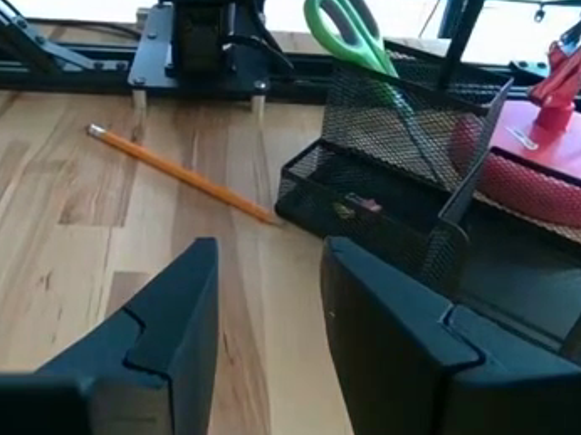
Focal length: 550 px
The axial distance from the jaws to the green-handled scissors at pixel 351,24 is 26.5 cm.
